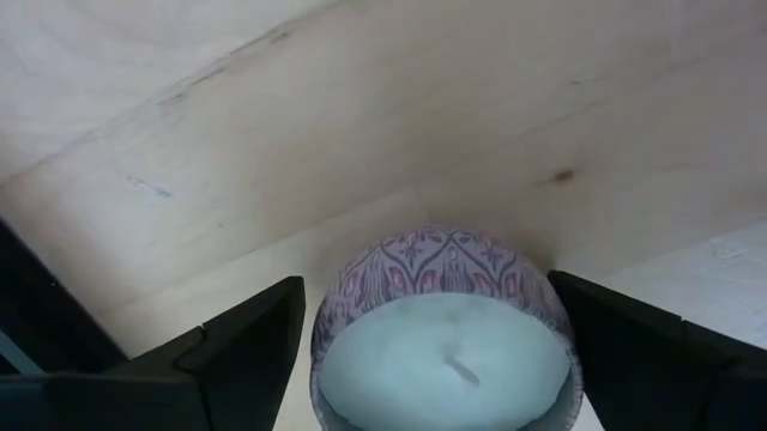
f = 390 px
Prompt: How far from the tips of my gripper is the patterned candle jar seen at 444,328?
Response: 27 mm

